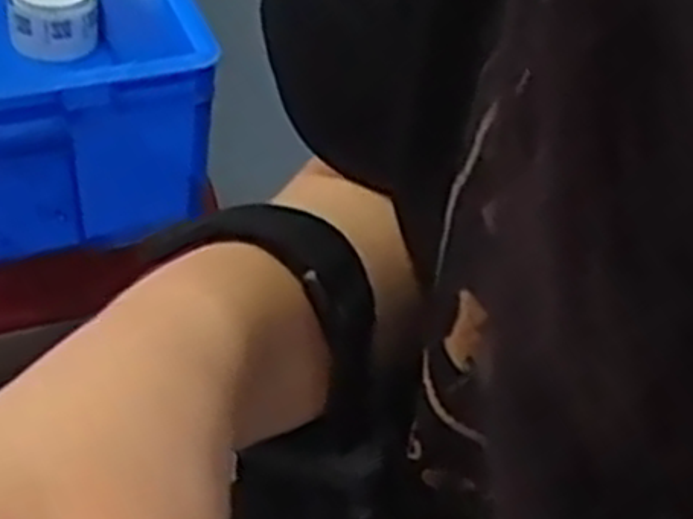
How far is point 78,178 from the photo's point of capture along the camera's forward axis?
686 millimetres

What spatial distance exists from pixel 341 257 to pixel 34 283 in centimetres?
55.7

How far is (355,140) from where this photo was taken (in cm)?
29.0

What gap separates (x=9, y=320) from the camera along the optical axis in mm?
788

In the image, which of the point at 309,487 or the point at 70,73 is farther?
the point at 70,73

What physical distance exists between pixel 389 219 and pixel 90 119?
39.6cm

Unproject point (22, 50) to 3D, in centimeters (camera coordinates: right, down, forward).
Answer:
(-26.7, -17.2, 88.9)

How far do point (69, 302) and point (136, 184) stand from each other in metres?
0.14

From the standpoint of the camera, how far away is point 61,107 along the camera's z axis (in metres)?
0.64

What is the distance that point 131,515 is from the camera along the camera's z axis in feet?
0.55

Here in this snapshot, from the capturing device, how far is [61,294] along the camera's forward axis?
0.79 m

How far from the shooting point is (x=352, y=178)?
30.2 centimetres

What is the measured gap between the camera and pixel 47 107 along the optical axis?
0.64 meters

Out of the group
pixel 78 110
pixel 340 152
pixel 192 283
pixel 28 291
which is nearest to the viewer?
pixel 192 283

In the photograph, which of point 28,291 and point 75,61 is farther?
point 75,61

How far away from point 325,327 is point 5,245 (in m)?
0.51

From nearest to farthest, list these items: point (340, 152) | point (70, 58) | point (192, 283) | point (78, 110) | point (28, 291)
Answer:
point (192, 283)
point (340, 152)
point (78, 110)
point (28, 291)
point (70, 58)

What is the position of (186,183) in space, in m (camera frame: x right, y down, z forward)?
(-0.108, -0.051, 0.734)

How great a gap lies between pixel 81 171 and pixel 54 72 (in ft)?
0.82

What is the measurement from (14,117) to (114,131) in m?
0.06

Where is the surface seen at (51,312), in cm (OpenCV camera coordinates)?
(-22.1, 4.0, 80.3)

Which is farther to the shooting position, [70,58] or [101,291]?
[70,58]

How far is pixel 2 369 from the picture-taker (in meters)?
0.82
